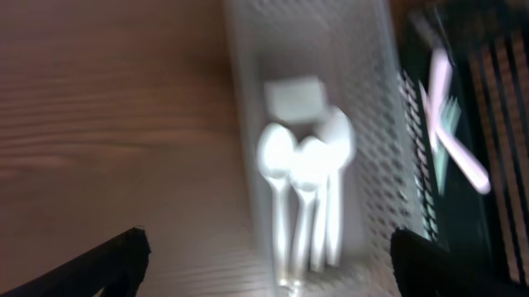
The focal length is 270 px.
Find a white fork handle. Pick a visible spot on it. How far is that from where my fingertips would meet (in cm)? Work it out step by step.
Where the fingertips would meet: pixel (263, 243), depth: about 9.5 cm
White fork handle: pixel (469, 164), depth: about 28.8 cm
Forward = object depth - fingertip depth = 28.8 - 9.5 = 19.3 cm
Right of the fingertips: about 22.1 cm
Down from the fingertips: about -1.7 cm
Straight-line distance = sqrt(forward^2 + right^2 + down^2) = sqrt(19.3^2 + 22.1^2 + (-1.7)^2) = 29.4 cm
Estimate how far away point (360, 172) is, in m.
0.291
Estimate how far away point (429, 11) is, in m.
0.282
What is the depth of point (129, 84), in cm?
28.7
